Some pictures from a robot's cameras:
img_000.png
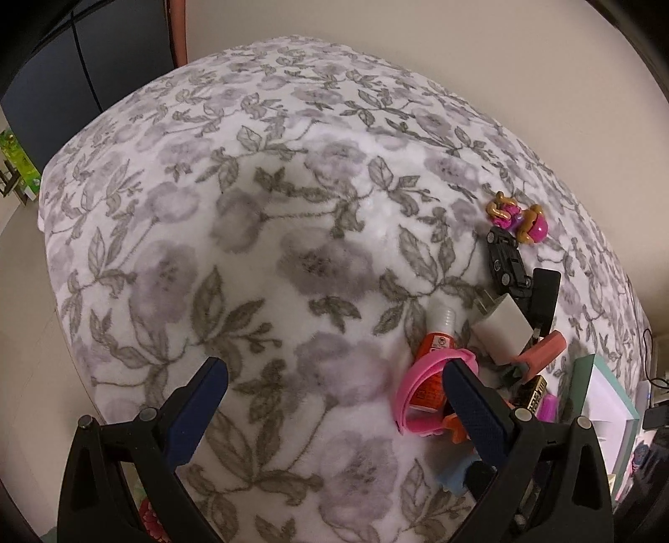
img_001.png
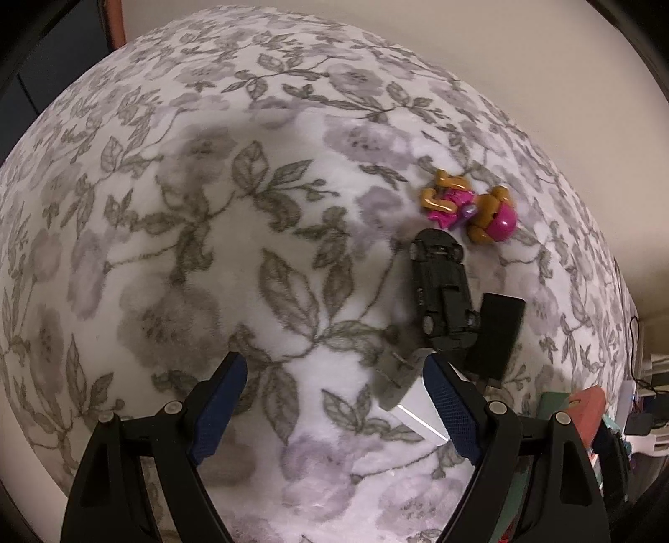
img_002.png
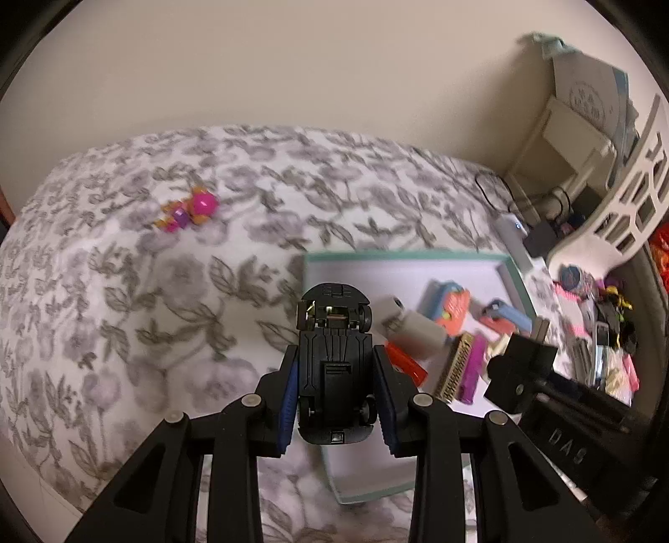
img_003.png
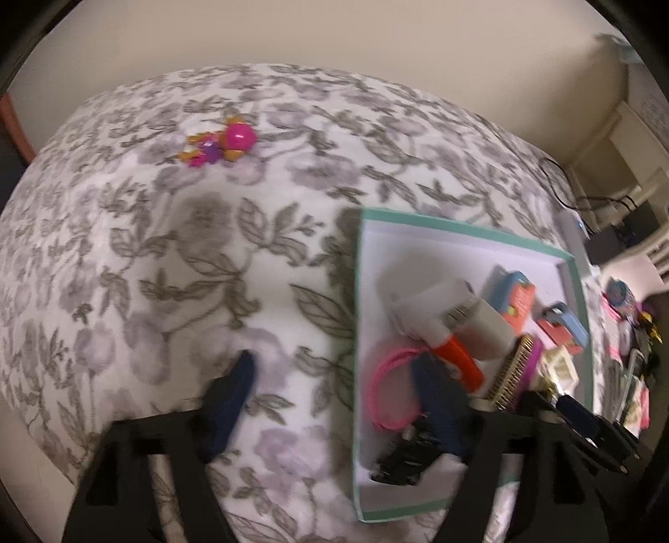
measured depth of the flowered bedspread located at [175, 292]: 18 centimetres
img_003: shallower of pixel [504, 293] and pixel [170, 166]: pixel [504, 293]
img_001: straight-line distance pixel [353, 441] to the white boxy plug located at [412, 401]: 4 centimetres
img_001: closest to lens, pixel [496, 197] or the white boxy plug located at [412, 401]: the white boxy plug located at [412, 401]
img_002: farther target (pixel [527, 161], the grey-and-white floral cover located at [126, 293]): pixel [527, 161]
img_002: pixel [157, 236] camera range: 28 centimetres
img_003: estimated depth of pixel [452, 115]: 33 centimetres
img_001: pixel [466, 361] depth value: 13 centimetres
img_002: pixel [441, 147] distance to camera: 51 centimetres
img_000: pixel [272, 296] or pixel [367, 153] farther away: pixel [367, 153]
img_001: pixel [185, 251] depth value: 14 centimetres
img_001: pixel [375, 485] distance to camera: 12 centimetres
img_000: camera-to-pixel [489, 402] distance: 7 centimetres
